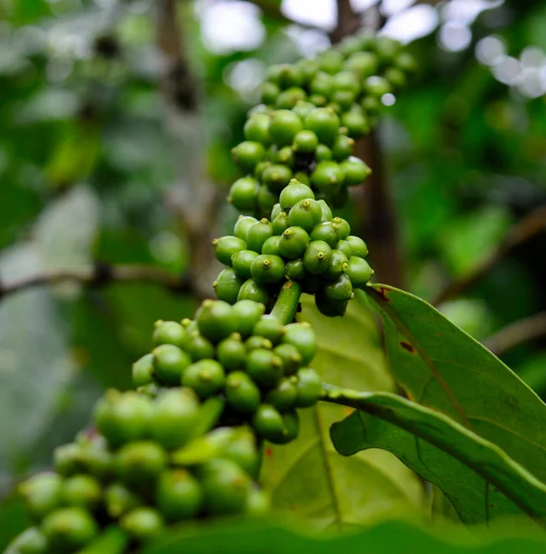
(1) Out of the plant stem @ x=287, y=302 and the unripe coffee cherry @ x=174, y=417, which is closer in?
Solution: unripe coffee cherry
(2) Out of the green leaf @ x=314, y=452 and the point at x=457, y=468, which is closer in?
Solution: point at x=457, y=468
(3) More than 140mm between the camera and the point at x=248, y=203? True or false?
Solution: true
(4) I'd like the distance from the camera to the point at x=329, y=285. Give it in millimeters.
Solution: 279
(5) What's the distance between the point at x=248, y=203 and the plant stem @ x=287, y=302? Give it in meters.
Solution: 0.058
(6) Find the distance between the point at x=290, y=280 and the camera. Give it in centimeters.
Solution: 27.6
